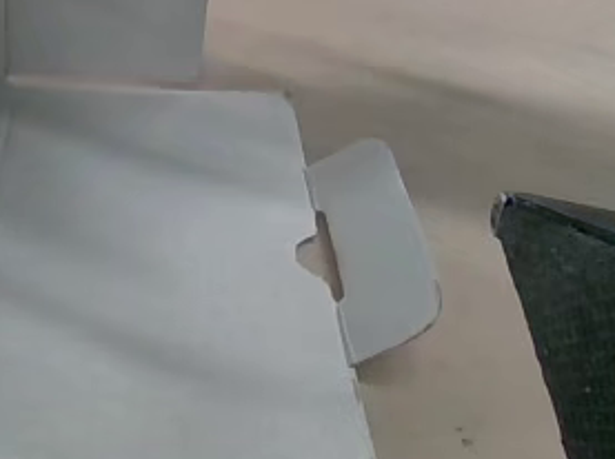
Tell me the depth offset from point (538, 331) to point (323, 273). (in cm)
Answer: 11.2 cm.
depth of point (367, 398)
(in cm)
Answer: 18.7 cm.
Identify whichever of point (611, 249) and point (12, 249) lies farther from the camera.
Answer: Point (12, 249).
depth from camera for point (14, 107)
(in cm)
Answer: 23.9 cm.
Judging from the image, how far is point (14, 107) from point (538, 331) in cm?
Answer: 18.2 cm.
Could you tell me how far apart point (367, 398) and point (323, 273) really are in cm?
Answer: 3.6 cm.
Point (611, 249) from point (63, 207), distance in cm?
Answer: 15.6 cm.
